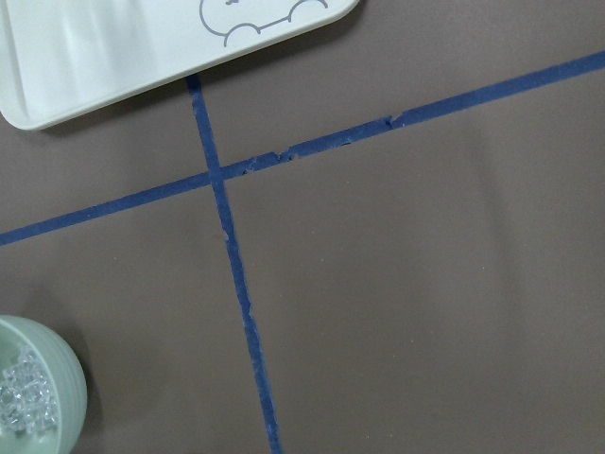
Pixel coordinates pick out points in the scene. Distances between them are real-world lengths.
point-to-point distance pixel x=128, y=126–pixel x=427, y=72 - 22.7 cm.
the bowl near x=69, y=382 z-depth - 31.3 cm.
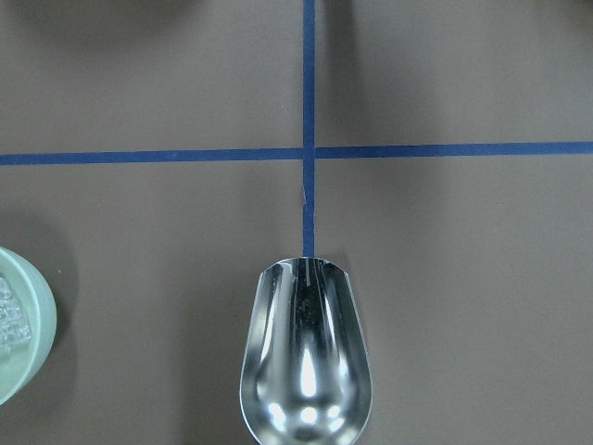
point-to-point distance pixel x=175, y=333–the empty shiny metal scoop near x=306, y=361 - 11.9 cm.
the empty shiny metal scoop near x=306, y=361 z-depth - 32.7 cm.
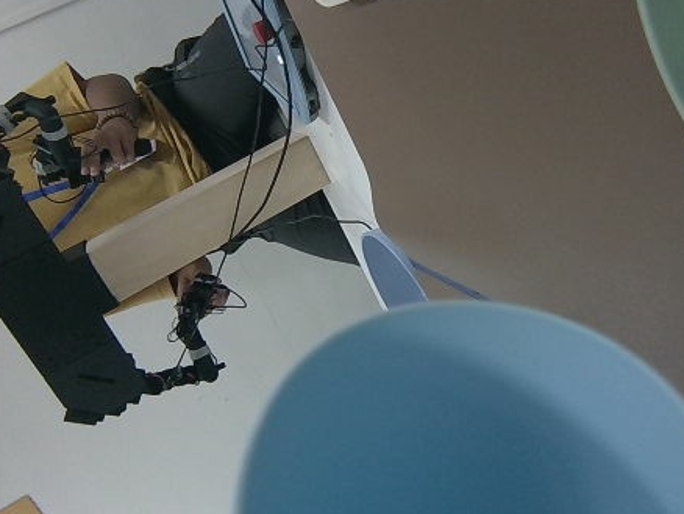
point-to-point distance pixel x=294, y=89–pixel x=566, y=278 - 69.0 cm.
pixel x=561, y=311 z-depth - 42.5 cm.
